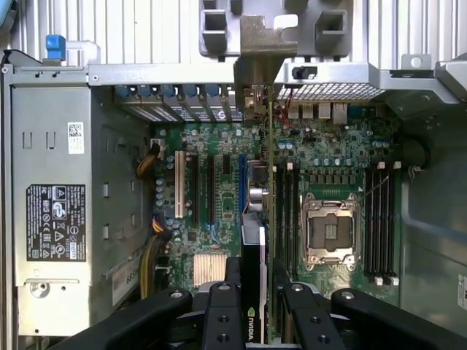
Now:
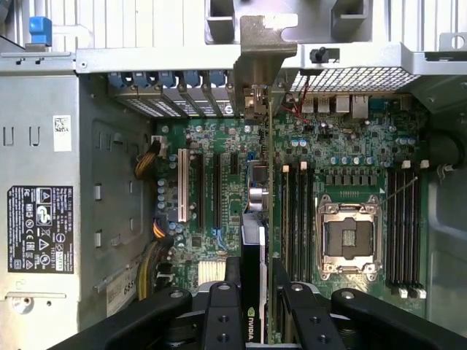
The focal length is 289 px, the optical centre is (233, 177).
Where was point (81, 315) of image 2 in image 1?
[92, 298]
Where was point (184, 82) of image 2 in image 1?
[182, 92]
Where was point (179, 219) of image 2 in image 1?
[176, 216]
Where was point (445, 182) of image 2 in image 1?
[415, 181]
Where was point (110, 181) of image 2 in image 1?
[115, 181]
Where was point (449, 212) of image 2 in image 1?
[418, 208]
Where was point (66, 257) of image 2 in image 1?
[79, 247]
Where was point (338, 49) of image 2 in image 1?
[316, 68]
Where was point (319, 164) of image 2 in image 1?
[304, 165]
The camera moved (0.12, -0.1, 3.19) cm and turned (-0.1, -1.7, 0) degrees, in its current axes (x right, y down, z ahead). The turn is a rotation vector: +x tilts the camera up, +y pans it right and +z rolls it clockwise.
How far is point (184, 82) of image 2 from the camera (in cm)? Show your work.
Match in image 1: (182, 92)
Lens distortion: small
Without the rotation = (182, 92) rotated by (0.1, 1.7, 0) degrees = (191, 92)
Shift in y = 92 - 82 = 10 px
Pixels from centre = 92 - 177 = -85 px
Depth = (focal length * move down - pixels from centre * move ahead) / shift = (289 * (-0.1) - (-85) * 3.19) / 10 = (-28.9 - (-271.15)) / 10 = 242.25 / 10 = 24.2 cm
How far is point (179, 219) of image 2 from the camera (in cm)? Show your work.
Match in image 1: (176, 216)
Lens distortion: small
Without the rotation = (176, 216) rotated by (0.1, 1.7, 0) degrees = (185, 215)
Shift in x = 185 - 179 = 6 px, too small to triangulate
Depth ≈ 33.8 cm
